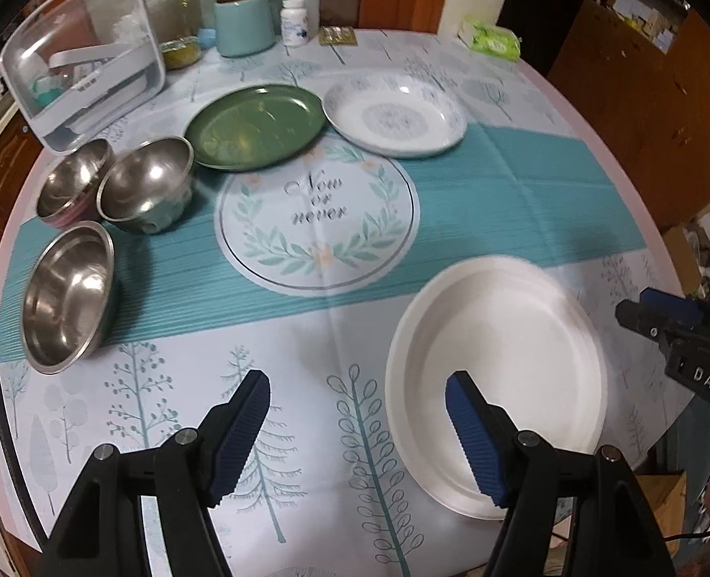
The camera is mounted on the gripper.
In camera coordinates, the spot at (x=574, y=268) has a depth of 11 in.
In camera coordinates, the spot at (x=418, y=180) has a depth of 12 in.
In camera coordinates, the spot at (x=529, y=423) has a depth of 8 in.
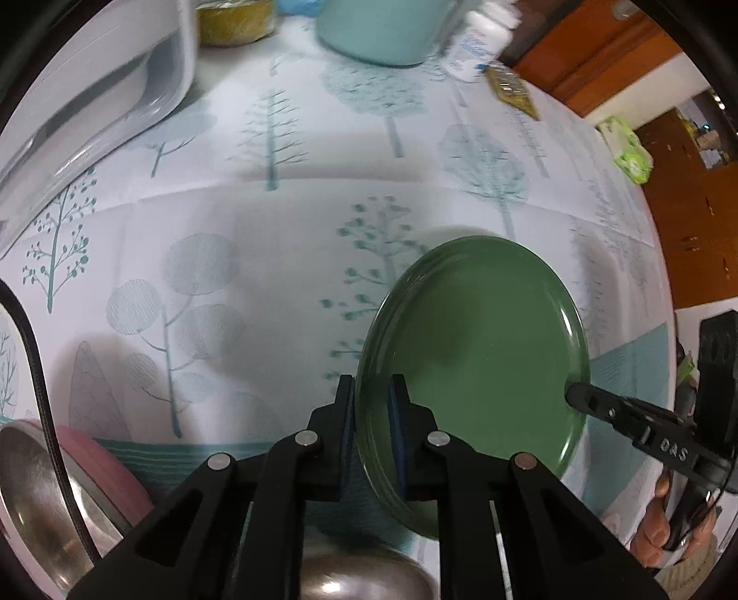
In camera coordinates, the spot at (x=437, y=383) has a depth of 5 in.
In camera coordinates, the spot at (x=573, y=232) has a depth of 8 in.
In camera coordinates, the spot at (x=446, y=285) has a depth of 5 in.
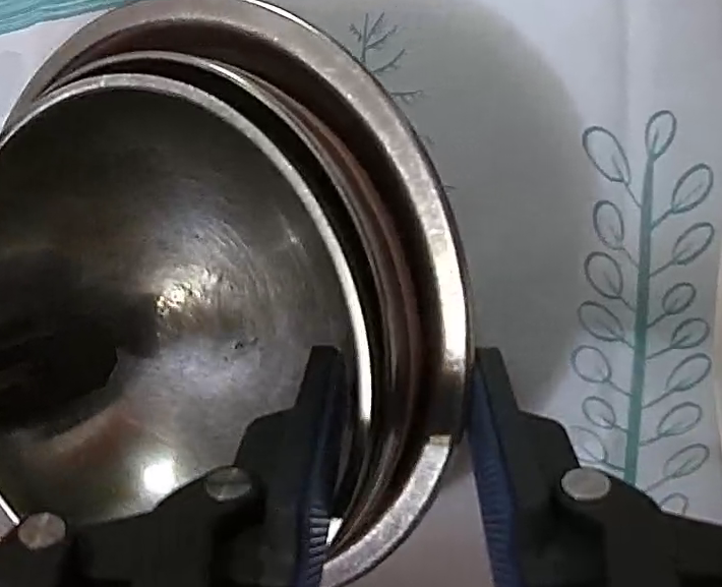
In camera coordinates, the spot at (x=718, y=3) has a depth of 5 in.
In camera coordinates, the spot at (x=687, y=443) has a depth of 6 in.
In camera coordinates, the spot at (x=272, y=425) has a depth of 4 in.
